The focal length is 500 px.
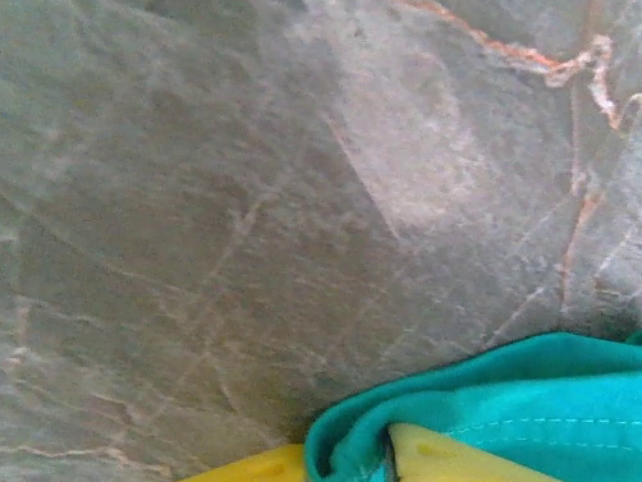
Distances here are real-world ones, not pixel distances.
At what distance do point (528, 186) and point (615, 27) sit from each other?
23mm

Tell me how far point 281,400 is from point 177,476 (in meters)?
0.02

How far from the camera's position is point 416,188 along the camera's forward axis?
69 mm

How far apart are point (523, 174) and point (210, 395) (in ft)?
0.19

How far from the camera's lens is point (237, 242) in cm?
6.6

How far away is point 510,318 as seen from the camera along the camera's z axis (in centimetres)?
8.6

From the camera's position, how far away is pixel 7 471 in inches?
2.95

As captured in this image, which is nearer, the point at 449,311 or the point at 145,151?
the point at 145,151

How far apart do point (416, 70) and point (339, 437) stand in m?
0.06

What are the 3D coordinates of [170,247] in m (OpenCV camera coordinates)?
(-0.019, 0.001, 0.064)

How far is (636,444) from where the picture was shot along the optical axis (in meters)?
0.10

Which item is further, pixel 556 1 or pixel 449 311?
pixel 449 311

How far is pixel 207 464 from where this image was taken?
85 mm

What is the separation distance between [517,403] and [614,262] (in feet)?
0.10

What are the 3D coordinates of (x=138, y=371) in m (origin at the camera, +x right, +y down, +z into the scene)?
(-0.026, 0.019, 0.072)

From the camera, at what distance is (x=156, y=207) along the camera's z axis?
0.06 metres

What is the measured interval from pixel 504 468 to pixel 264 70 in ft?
0.21

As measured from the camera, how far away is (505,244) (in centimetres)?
7.8

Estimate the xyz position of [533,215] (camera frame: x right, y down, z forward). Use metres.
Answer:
(0.033, -0.004, 0.076)

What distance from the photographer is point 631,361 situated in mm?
89
